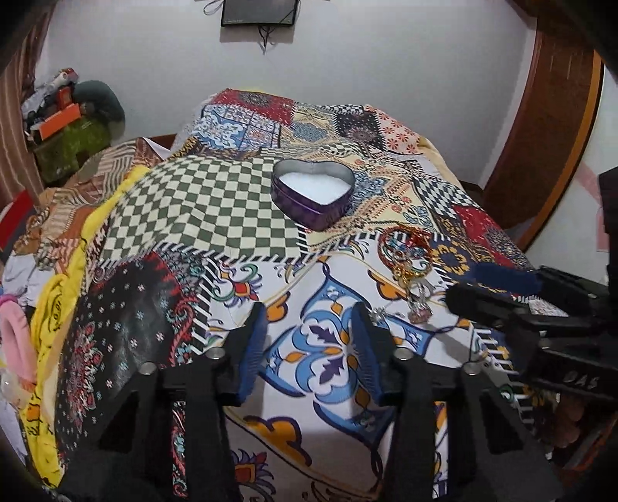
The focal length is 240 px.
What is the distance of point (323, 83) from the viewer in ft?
3.894

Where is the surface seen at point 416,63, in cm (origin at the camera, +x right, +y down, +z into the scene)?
(69.3, -120.4, 107.7)

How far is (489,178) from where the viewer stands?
65.94 inches

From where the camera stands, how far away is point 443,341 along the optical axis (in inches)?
5.17

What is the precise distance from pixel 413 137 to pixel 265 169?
59.1 centimetres

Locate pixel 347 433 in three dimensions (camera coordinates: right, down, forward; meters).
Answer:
(0.019, 0.092, 0.091)

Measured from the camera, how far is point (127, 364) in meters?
0.114

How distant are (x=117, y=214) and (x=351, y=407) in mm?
327

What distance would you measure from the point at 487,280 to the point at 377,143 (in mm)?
596

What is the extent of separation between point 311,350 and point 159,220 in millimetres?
210

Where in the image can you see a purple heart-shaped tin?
(313, 192)

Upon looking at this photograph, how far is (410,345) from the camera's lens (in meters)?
0.129

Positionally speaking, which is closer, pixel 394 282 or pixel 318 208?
pixel 394 282

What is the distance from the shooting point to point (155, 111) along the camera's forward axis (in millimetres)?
1098

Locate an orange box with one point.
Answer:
[58, 123]

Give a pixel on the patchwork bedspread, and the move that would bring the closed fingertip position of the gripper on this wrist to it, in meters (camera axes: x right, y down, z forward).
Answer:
[192, 216], offset (-0.122, -0.069, 0.095)

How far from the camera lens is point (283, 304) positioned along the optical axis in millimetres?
172

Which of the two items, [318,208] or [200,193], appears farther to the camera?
[200,193]

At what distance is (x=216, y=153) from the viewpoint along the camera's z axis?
0.358 metres

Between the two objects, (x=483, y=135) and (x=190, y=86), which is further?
(x=483, y=135)
